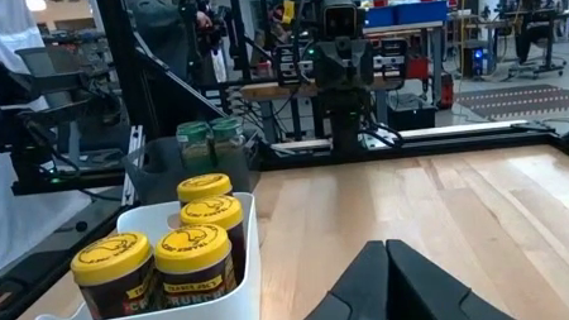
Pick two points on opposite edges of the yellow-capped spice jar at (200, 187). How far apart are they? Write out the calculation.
Actual size ≈ 4.6 cm
Endpoints: (177, 194), (228, 181)
Size in pixels = √((228 - 177)² + (194 - 181)²) = 53 px
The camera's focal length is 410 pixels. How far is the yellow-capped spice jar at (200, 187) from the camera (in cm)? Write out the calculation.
Distance = focal length · actual size / size in pixels = 410 · 4.6 / 53 = 35.6 cm
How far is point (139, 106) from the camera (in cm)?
72.5
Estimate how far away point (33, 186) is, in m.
0.78
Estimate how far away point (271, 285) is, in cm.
40.3
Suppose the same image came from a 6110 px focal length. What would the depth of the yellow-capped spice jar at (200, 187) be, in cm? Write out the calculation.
Distance = focal length · actual size / size in pixels = 6110 · 4.6 / 53 = 530.3 cm
